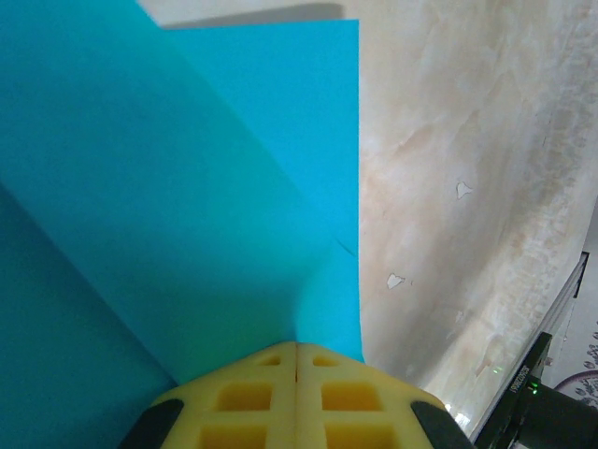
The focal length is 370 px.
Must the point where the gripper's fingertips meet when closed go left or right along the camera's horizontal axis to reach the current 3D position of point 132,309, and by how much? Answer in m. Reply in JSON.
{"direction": "left", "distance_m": 0.027}

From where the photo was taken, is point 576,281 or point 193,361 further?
point 576,281

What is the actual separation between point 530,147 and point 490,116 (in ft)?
0.23

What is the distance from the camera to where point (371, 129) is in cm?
9.5

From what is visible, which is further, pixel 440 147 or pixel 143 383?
pixel 440 147

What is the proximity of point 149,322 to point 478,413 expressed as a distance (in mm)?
305

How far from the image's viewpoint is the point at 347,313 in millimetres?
104

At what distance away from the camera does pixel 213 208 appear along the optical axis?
0.212 ft

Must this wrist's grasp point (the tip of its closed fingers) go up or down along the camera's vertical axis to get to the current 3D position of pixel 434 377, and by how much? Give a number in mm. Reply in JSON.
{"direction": "down", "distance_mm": 40}

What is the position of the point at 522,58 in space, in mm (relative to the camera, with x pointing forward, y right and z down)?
(159, 101, -74)

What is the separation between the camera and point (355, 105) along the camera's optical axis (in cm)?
8.3

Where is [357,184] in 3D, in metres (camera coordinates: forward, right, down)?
(0.092, 0.016, -0.011)

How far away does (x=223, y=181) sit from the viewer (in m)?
0.07

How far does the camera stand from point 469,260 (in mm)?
175

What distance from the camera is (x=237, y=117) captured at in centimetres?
6.3

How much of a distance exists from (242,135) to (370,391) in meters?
0.05

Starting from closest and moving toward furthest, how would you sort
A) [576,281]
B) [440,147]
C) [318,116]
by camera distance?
[318,116] < [440,147] < [576,281]

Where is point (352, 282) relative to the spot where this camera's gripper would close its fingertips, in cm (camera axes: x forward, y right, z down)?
(0.8, 1.6, -1.9)

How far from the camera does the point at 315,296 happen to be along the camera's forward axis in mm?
92

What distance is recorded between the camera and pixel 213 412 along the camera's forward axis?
0.06 metres

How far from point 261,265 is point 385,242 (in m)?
0.05

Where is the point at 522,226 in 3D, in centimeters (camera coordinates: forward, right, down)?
(23.2, 14.6, -0.1)

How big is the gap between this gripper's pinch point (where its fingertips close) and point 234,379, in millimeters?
25

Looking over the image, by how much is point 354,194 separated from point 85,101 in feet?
0.20

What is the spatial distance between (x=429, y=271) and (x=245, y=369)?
0.10 metres

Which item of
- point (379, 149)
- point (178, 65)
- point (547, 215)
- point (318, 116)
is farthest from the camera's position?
point (547, 215)

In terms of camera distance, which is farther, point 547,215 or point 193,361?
point 547,215
